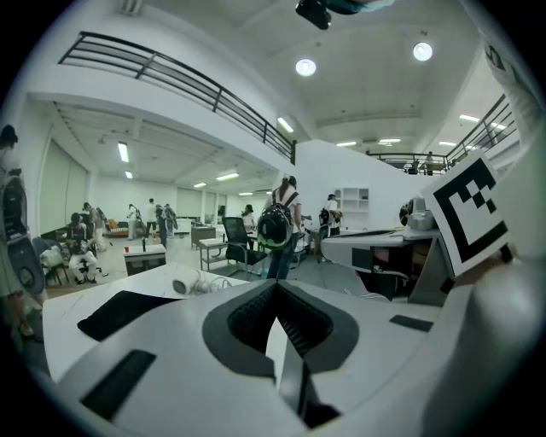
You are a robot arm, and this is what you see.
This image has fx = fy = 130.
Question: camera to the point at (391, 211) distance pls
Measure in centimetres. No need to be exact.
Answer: 268 cm

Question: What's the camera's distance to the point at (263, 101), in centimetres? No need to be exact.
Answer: 305 cm

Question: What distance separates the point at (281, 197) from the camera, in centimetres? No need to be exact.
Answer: 137 cm

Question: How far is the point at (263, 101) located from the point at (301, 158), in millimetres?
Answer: 2178 mm

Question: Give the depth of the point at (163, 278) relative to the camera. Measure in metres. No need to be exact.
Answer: 0.45 m

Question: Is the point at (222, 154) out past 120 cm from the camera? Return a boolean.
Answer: true

